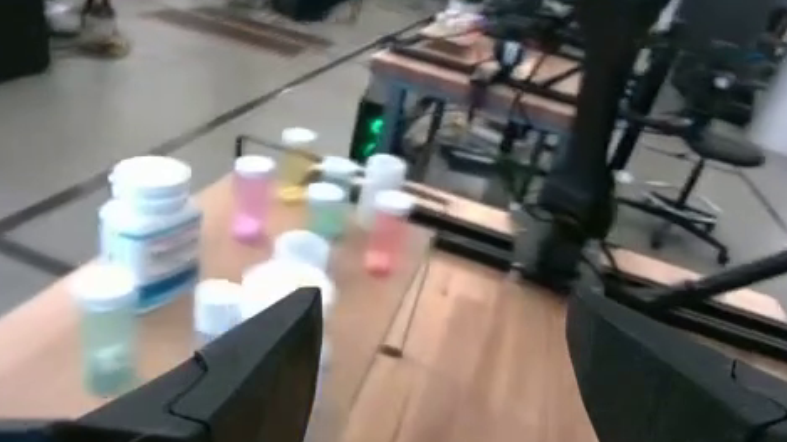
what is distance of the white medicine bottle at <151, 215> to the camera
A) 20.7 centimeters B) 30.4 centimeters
B
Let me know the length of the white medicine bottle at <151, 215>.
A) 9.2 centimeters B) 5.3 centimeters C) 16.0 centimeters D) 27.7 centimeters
A
